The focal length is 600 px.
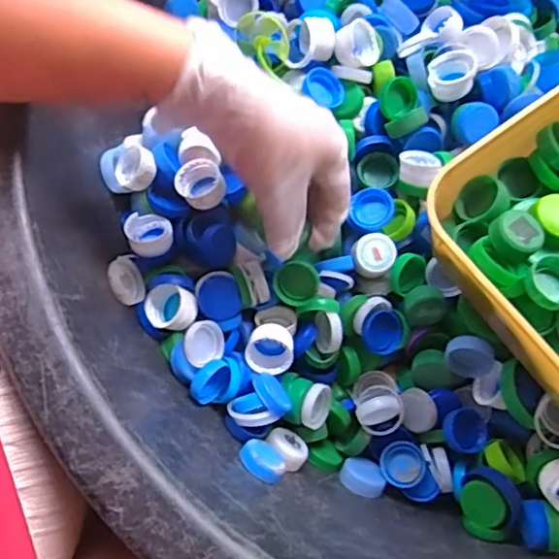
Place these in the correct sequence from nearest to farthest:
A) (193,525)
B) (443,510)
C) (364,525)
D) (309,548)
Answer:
1. (193,525)
2. (309,548)
3. (364,525)
4. (443,510)

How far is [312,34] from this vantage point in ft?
1.399

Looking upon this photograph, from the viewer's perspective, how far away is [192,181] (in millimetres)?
427

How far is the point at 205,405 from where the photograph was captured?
0.403 metres

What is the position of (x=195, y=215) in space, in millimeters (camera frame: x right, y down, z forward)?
(-60, -46, 429)

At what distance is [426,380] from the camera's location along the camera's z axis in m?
0.436

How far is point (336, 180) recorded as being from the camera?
375 millimetres

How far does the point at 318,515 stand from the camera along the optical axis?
374 mm

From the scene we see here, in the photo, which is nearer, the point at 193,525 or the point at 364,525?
the point at 193,525

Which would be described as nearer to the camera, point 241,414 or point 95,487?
point 95,487

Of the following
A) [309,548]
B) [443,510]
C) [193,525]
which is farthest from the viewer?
[443,510]

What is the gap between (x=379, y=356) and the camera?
17.19 inches

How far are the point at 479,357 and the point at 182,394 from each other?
0.208 meters

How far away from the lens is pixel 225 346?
421 millimetres

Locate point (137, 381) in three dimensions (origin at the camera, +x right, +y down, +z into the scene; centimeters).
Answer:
(-8.3, 5.9, 34.6)

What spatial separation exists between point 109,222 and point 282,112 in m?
0.155

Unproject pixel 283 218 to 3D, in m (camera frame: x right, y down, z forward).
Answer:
(0.003, -0.038, 0.370)

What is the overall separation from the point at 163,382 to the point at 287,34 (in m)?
0.265

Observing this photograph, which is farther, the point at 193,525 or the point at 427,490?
the point at 427,490

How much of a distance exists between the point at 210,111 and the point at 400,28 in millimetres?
221

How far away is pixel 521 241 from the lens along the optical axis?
345 millimetres

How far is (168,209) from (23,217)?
0.124 metres

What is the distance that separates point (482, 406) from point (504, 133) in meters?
0.186
